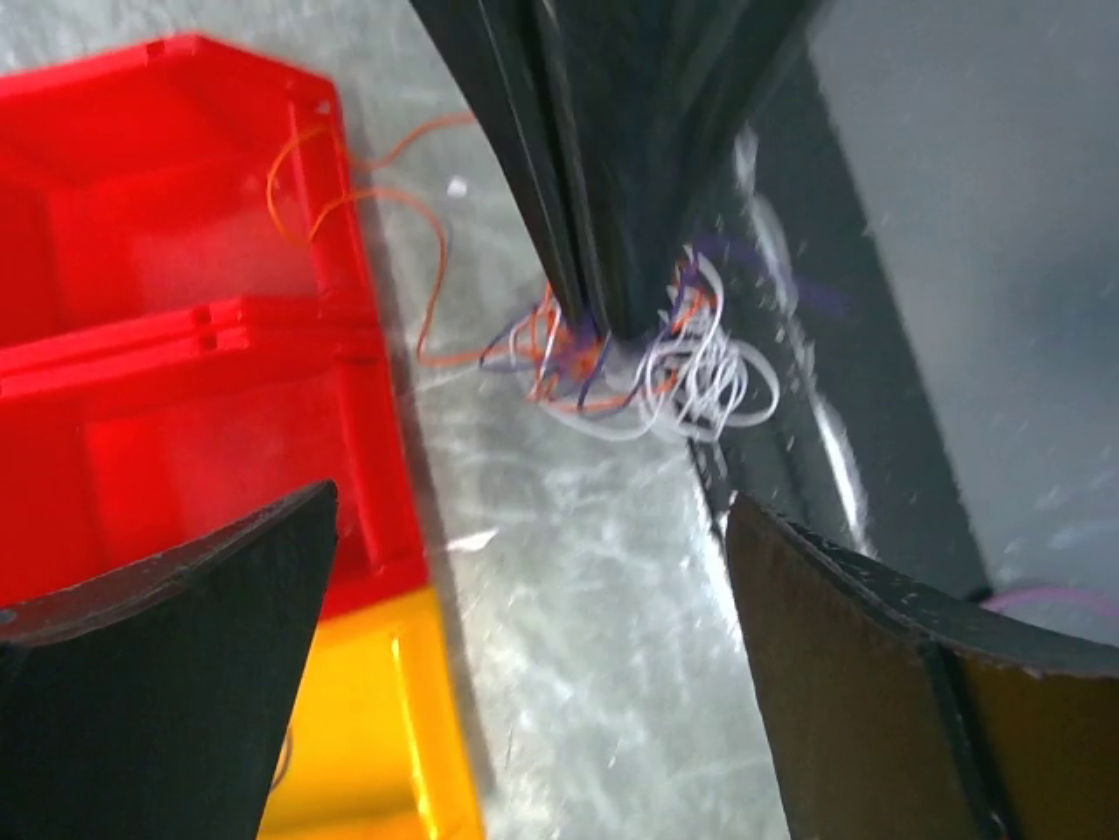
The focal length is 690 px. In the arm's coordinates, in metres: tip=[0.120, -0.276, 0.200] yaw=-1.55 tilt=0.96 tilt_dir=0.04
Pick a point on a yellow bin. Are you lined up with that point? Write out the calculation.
Yellow bin: at (371, 769)
Going straight down, the gripper lands at: (561, 489)
Error right in the picture ≈ -0.092 m
Error up in the picture ≈ -0.137 m
Picture right, in the arm's axes = (cos(yaw), sin(yaw)) = (cos(-1.55), sin(-1.55)) = (0.021, -1.000)
Picture up, in the arm's axes = (-sin(yaw), cos(yaw)) = (1.000, 0.021)
Move = error right × picture right + error up × picture up = -0.092 × (0.021, -1.000) + (-0.137) × (1.000, 0.021) = (-0.139, 0.089) m
Target = tip + move = (0.120, -0.276) + (-0.139, 0.089) = (-0.019, -0.187) m
Length of the move = √((-0.139)² + 0.089²) = 0.165 m
Lined up (within 0.02 m)? 0.165 ≥ 0.02, so no
